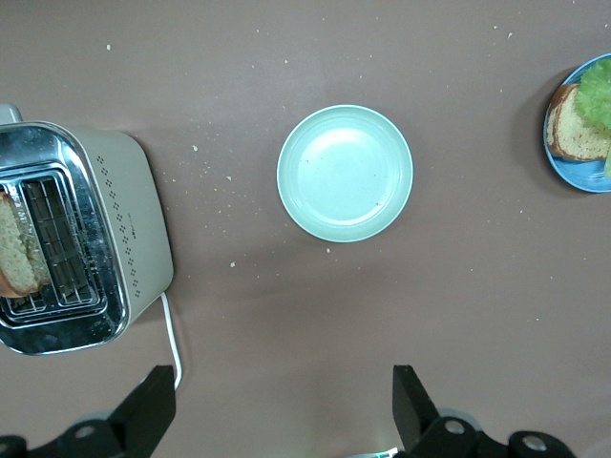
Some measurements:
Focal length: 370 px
**what's the real distance point <507, 128> to point <422, 309>
I need it in millimeters.**
313mm

**what's the real distance point <557, 31> to point <385, 334>
I need it in millimeters.**
525mm

**what's the real distance point <492, 405> to point <497, 429>
I need it in millimeters.**
54mm

**Point <492, 405>: less than 400mm from camera? Return a boolean.**
False

**Check whether the distance from the camera to point <507, 128> exceeds 200mm. Return a boolean.**
True

